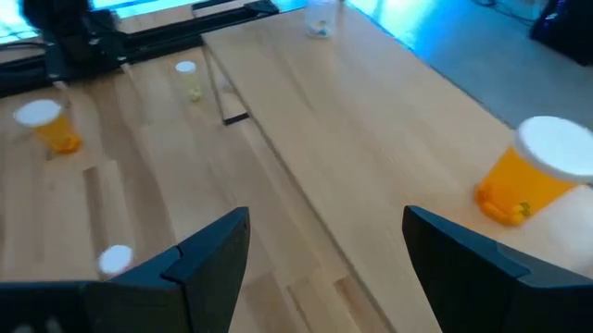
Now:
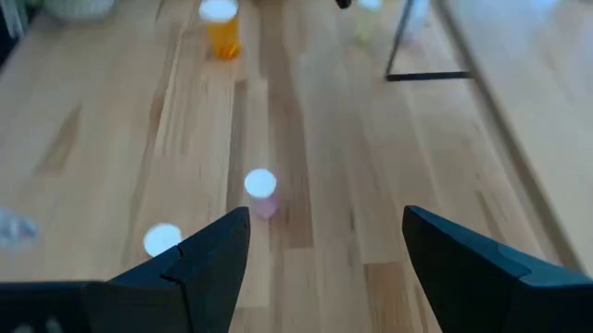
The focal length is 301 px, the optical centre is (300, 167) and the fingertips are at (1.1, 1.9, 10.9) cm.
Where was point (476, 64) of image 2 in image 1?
[247, 105]
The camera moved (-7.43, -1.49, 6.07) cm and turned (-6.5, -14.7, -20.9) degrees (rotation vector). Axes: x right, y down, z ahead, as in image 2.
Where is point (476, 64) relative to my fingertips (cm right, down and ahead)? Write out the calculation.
Match in image 1: (247, 105)
Lens distortion: small
Without the rotation = (247, 105) rotated by (6.5, 14.7, 20.9) degrees = (355, 68)
Disparity in x = 355 - 476 = -121 px
Pixels from centre = 355 - 300 = 55 px
Depth = (focal length * move right - pixels from centre * move ahead) / disparity = (301 * (-7.43) - 55 * 6.07) / (-121) = (-2236.43 - 333.85) / (-121) = -2570.28 / (-121) = 21.2 cm
Right of the camera ~ 12.5 cm
Down from the camera ~ -7.4 cm
Offset = (right, down, depth) - fingertips = (12.5, -7.4, 21.2) - (1.1, 1.9, 10.9) = (11.4, -9.3, 10.3) cm
Is that point where the fingertips would close? no
